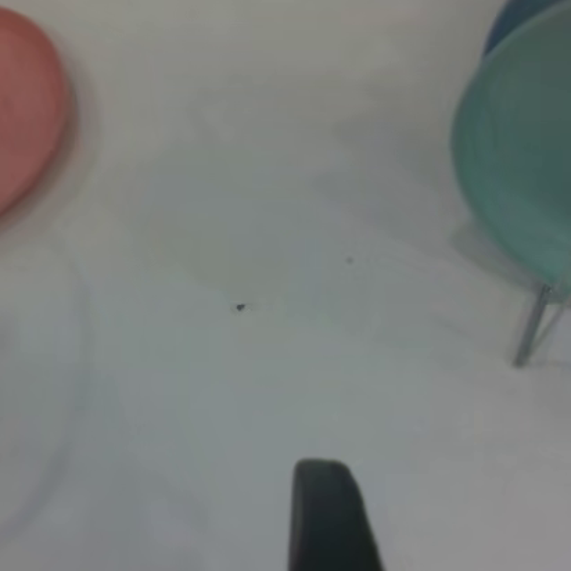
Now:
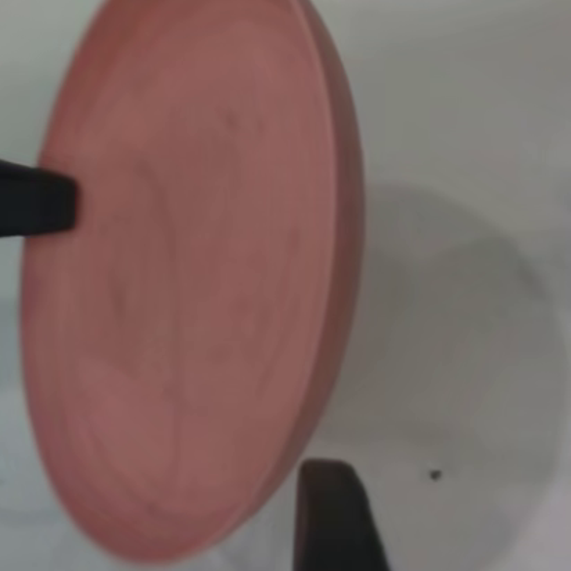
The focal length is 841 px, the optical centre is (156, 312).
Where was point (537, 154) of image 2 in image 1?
[328, 110]
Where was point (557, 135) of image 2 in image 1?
[343, 99]
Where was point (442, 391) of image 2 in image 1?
[251, 262]
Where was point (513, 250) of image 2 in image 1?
[307, 172]
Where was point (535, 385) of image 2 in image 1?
[315, 261]
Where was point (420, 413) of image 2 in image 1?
[234, 276]
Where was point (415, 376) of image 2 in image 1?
[232, 251]
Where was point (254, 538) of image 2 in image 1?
[97, 360]
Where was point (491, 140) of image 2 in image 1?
[298, 95]
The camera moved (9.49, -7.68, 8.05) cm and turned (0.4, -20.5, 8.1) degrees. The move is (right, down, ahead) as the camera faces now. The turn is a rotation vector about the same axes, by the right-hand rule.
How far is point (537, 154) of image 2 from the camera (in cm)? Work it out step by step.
Same point in image 1: (328, 110)
Lens distortion: small
Corrected for the turn = (328, 110) rotated by (-0.4, 20.5, -8.1) degrees = (644, 38)
Parallax in y = 38 - 154 = -116 px
Pixels from centre = 38 - 312 = -274 px
Depth = (focal length × move down - pixels from centre × move ahead) / parallax = (841 × (-7.68) - (-274) × 8.05) / (-116) = (-6458.88 - (-2205.7)) / (-116) = -4253.18 / (-116) = 36.7 cm
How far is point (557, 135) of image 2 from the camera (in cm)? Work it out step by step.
Same point in image 1: (343, 99)
Lens distortion: small
Corrected for the turn = (343, 99) rotated by (-0.4, 20.5, -8.1) degrees = (661, 21)
Parallax in y = 21 - 135 = -114 px
Pixels from centre = 21 - 312 = -291 px
Depth = (focal length × move down - pixels from centre × move ahead) / parallax = (841 × (-7.68) - (-291) × 8.05) / (-114) = (-6458.88 - (-2342.55)) / (-114) = -4116.33 / (-114) = 36.1 cm
